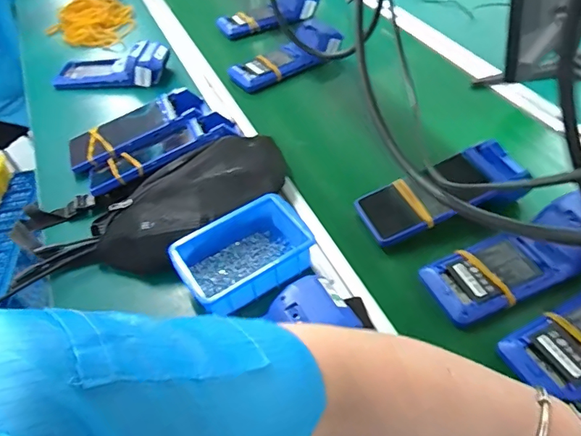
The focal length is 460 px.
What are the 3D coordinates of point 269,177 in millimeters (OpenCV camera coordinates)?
(-27, -54, 597)

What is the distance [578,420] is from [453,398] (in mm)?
96

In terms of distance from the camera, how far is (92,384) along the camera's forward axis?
0.659 ft

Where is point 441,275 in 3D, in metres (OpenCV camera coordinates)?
(0.170, 0.065, 0.511)

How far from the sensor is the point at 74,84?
0.842 m

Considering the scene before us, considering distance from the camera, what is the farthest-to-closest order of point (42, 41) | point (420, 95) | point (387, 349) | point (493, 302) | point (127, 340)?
point (42, 41)
point (420, 95)
point (493, 302)
point (387, 349)
point (127, 340)

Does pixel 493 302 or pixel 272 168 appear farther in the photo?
pixel 272 168

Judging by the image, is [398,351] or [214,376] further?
[398,351]

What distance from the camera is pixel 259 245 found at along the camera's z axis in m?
0.563

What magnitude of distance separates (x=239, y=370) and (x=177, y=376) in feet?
0.119

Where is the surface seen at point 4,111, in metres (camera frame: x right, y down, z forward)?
(-0.746, -0.279, 1.188)

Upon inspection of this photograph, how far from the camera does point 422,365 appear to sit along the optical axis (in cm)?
30.9

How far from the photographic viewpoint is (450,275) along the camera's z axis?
0.514 metres

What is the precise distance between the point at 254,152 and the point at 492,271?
0.330 meters

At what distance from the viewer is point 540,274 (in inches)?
19.73

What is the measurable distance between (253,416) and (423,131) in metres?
0.732

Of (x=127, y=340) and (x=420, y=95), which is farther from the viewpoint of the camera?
(x=420, y=95)

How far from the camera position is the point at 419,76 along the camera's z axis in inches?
32.88

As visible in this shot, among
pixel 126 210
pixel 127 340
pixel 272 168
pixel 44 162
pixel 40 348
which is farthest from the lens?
pixel 44 162

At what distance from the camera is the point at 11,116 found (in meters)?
1.206

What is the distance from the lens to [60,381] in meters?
0.193

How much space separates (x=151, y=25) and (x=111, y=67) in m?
0.210

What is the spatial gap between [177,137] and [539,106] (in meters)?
0.595
